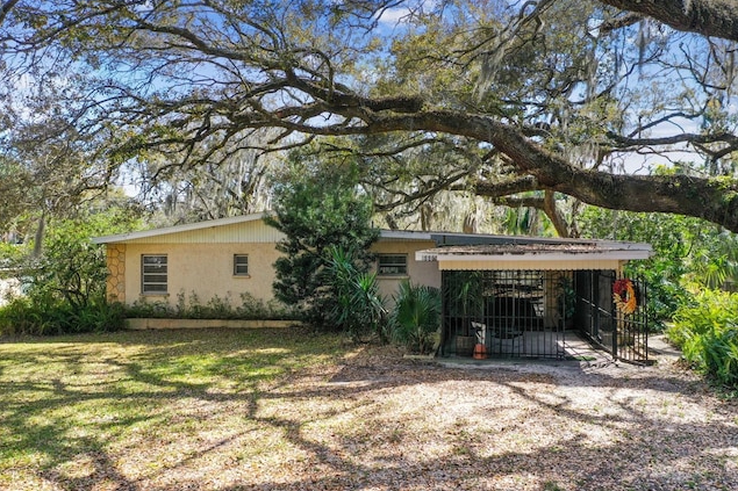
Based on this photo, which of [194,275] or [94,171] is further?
[194,275]

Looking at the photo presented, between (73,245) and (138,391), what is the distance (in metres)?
9.43

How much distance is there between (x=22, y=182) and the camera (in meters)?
8.77

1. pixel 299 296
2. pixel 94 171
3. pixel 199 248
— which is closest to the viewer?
pixel 94 171

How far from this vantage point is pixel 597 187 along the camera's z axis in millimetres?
8800

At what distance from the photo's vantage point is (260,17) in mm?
8924

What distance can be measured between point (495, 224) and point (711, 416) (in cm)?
1944

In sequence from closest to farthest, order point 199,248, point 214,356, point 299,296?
point 214,356
point 299,296
point 199,248

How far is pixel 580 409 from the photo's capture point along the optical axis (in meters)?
6.84

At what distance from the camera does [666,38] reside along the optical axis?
11791mm

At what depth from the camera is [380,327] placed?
39.6 feet

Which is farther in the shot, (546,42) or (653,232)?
(653,232)

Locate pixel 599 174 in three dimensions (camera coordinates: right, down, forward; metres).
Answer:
(3.63, -1.12, 8.87)

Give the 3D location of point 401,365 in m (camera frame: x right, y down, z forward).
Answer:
(0.56, 2.07, 9.72)

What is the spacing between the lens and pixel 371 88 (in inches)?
504

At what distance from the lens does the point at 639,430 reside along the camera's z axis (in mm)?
6048

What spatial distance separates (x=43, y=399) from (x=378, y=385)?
4.82 m

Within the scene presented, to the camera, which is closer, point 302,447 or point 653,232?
point 302,447

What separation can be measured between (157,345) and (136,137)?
6.02 metres

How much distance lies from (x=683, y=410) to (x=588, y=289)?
20.1 feet

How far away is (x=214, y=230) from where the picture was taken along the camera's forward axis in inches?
617

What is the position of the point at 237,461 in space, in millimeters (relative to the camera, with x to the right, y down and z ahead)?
(-1241, 2042, 5309)

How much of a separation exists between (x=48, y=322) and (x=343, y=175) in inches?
367
